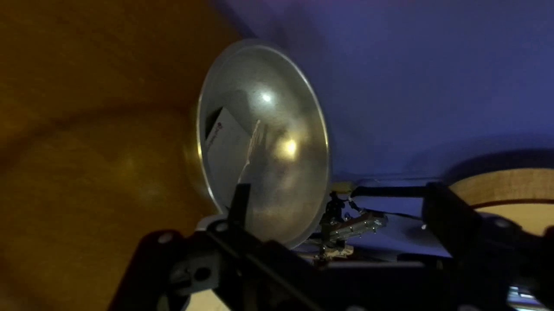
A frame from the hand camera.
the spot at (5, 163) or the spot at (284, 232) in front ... the spot at (5, 163)
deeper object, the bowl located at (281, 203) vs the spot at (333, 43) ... the spot at (333, 43)
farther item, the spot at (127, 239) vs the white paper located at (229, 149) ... the white paper located at (229, 149)
